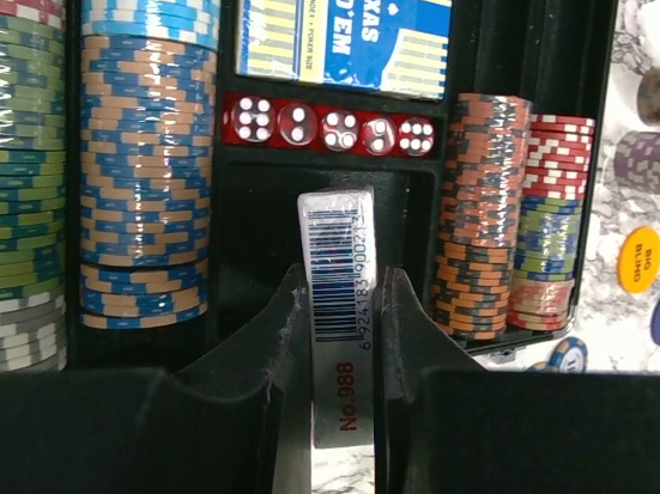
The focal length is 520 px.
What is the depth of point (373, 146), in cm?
21.2
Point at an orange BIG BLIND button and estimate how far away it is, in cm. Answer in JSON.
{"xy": [640, 261], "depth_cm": 37.0}
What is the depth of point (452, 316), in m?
0.236
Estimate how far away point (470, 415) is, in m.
0.032
